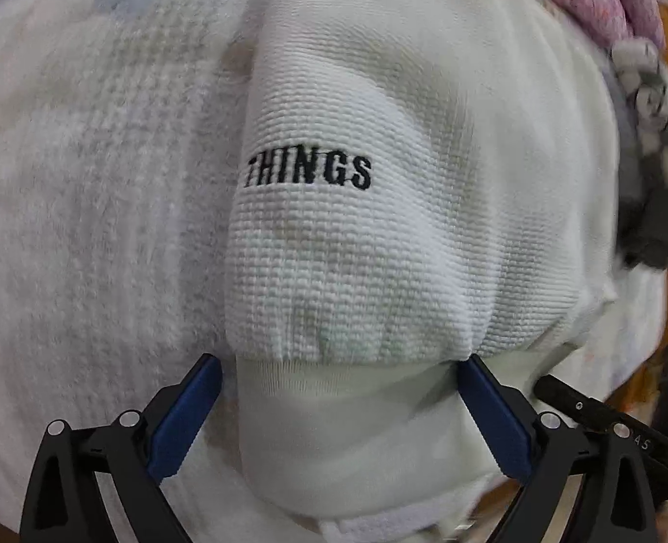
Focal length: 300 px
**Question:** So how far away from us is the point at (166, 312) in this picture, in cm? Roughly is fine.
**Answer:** 11 centimeters

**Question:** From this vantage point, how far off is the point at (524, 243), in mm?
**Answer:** 119 millimeters

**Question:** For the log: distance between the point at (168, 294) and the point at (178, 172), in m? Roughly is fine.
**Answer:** 0.05 meters

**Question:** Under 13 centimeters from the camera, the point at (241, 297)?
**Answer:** yes

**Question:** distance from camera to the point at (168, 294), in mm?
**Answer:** 113 millimeters

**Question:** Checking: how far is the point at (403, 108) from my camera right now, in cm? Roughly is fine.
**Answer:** 9 centimeters

